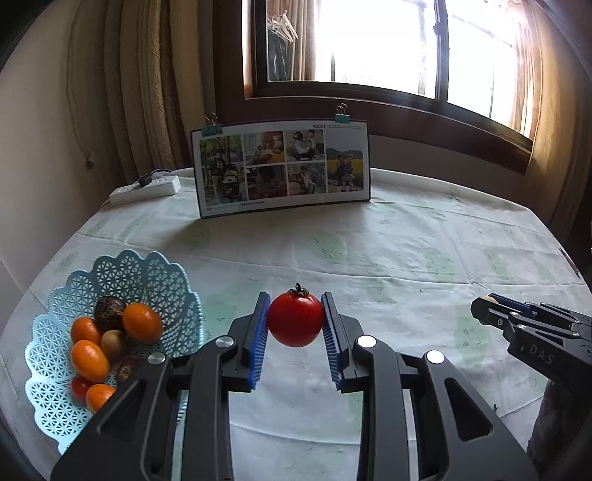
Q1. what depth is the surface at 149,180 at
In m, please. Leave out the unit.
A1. 0.425

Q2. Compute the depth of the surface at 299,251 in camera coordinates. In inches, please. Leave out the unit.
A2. 11.2

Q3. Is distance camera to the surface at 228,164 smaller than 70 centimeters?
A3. yep

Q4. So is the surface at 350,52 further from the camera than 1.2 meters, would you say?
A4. nope

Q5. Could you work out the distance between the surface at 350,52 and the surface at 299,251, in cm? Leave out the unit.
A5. 89.8

